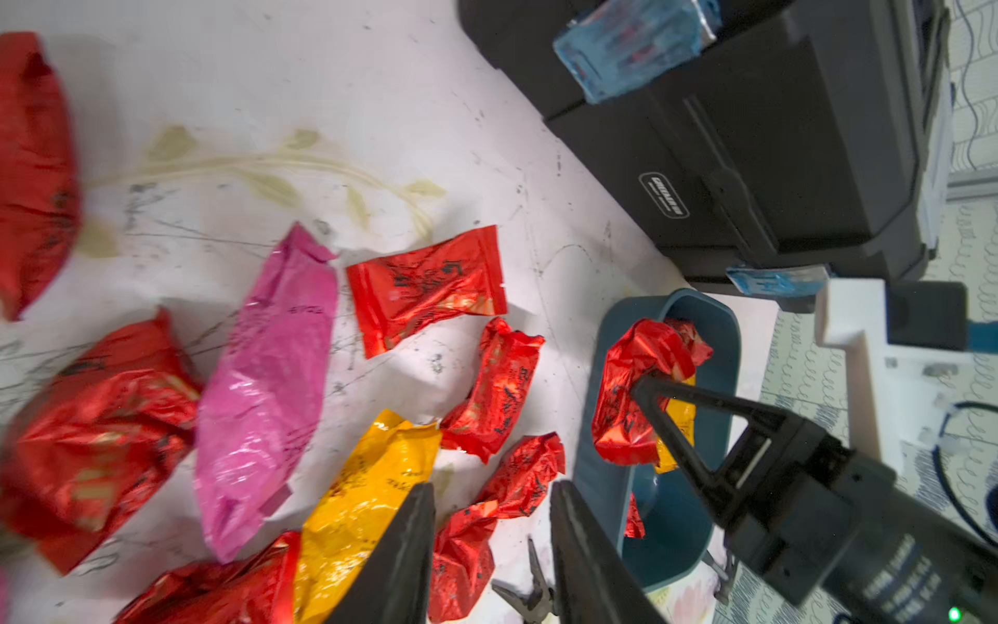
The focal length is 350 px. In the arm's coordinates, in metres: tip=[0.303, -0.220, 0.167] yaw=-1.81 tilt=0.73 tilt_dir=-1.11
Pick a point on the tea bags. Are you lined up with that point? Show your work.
Tea bags: at (427, 289)
Spot straight below the gripper: (355, 385)
Offset right in the picture ≈ 0.040 m
Offset up in the picture ≈ 0.056 m
Picture right, in the arm's axes = (cos(yaw), sin(yaw)) = (cos(-1.81), sin(-1.81)) = (-0.237, -0.972)
Picture up, in the arm's axes = (-sin(yaw), cos(yaw)) = (0.972, -0.237)
Move = offset right * picture right + offset up * picture up = 0.040 * (-0.237, -0.972) + 0.056 * (0.972, -0.237) = (0.045, -0.052) m
Goal = tip + move = (0.303, -0.220) + (0.045, -0.052) = (0.348, -0.272) m
Distance to move = sqrt(0.045^2 + (-0.052)^2) = 0.069 m
Lined up (within 0.02 m)? 0.069 >= 0.02, so no
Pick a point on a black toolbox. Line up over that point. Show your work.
Black toolbox: at (783, 135)
Spot straight below the gripper: (355, 385)
Offset right in the picture ≈ 0.205 m
Offset up in the picture ≈ 0.139 m
Picture right, in the arm's axes = (cos(yaw), sin(yaw)) = (cos(-1.81), sin(-1.81)) = (-0.237, -0.972)
Picture up, in the arm's axes = (-sin(yaw), cos(yaw)) = (0.972, -0.237)
Move = offset right * picture right + offset up * picture up = 0.205 * (-0.237, -0.972) + 0.139 * (0.972, -0.237) = (0.087, -0.232) m
Goal = tip + move = (0.303, -0.220) + (0.087, -0.232) = (0.390, -0.452) m
Distance to move = sqrt(0.087^2 + (-0.232)^2) = 0.248 m
Lined up before the move (within 0.02 m)? 0.248 >= 0.02, so no
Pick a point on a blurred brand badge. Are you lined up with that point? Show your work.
Blurred brand badge: at (663, 195)
Spot straight below the gripper: (355, 385)
Offset right in the picture ≈ 0.234 m
Offset up in the picture ≈ 0.130 m
Picture right, in the arm's axes = (cos(yaw), sin(yaw)) = (cos(-1.81), sin(-1.81)) = (-0.237, -0.972)
Picture up, in the arm's axes = (-sin(yaw), cos(yaw)) = (0.972, -0.237)
Move = offset right * picture right + offset up * picture up = 0.234 * (-0.237, -0.972) + 0.130 * (0.972, -0.237) = (0.071, -0.258) m
Goal = tip + move = (0.303, -0.220) + (0.071, -0.258) = (0.374, -0.478) m
Distance to move = sqrt(0.071^2 + (-0.258)^2) = 0.268 m
Lined up (within 0.02 m)? 0.268 >= 0.02, so no
